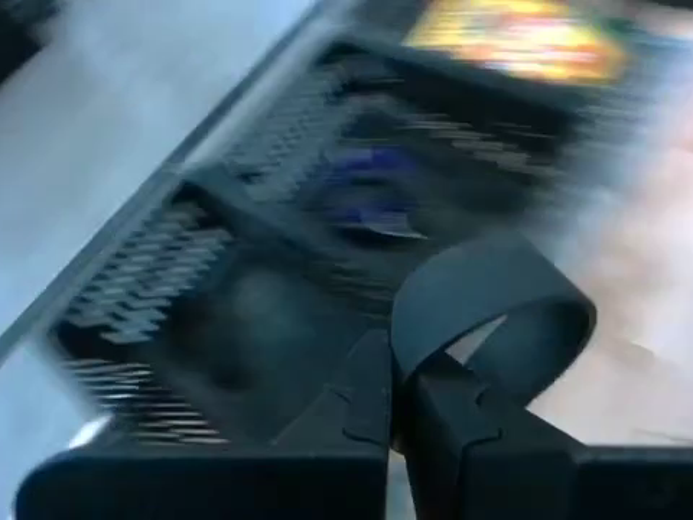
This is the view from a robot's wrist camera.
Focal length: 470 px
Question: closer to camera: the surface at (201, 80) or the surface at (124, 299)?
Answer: surface at (124, 299)

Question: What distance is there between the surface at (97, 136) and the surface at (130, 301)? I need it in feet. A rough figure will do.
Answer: 6

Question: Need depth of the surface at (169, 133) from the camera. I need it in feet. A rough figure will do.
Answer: 6

